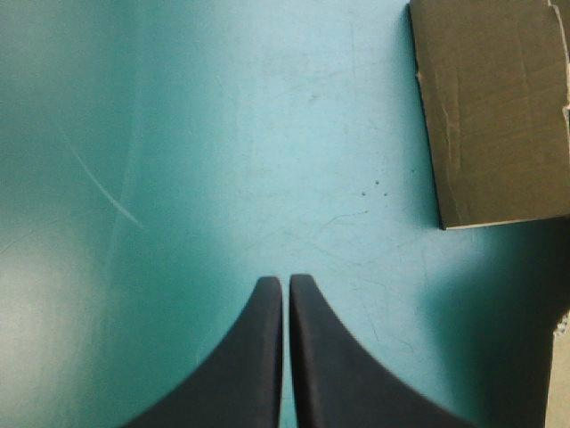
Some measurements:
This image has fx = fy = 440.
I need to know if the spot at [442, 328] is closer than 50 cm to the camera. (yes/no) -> yes
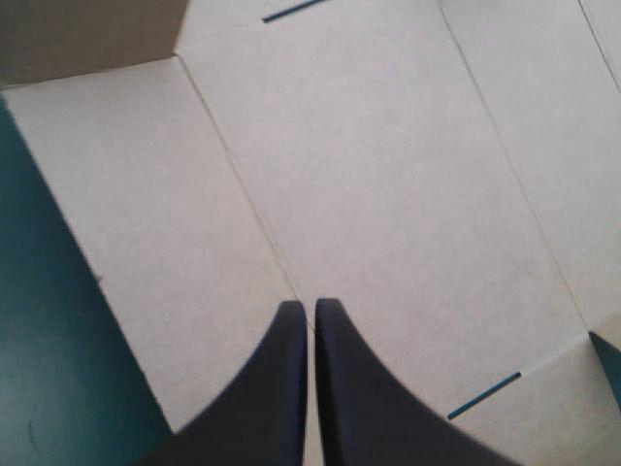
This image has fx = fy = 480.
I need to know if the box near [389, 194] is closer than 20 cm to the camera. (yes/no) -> no
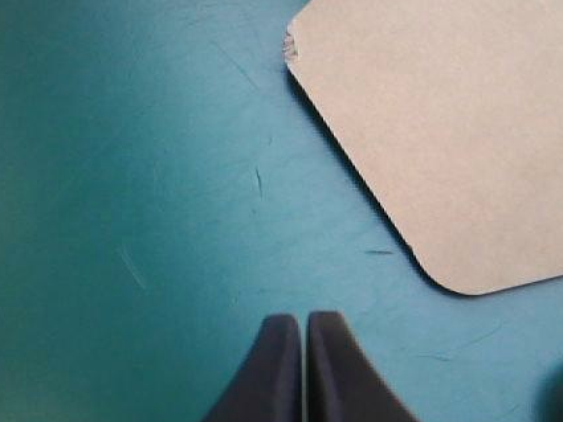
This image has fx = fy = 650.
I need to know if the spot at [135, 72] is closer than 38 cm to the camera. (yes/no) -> yes
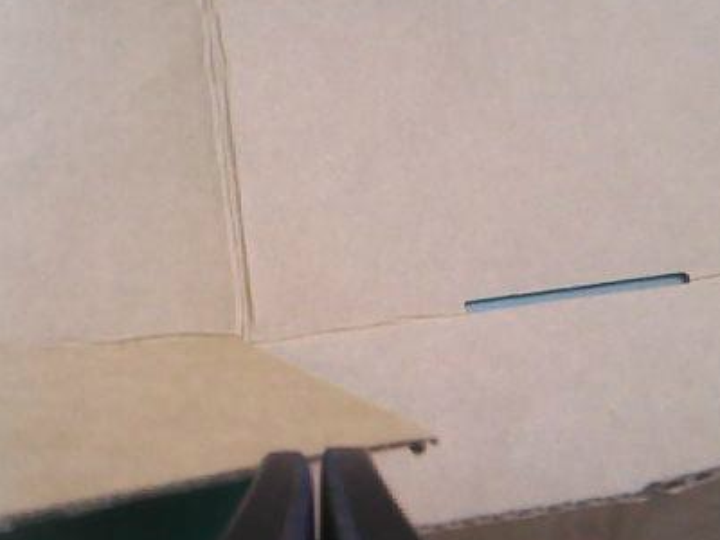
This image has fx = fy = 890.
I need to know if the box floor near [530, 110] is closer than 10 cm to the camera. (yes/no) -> no
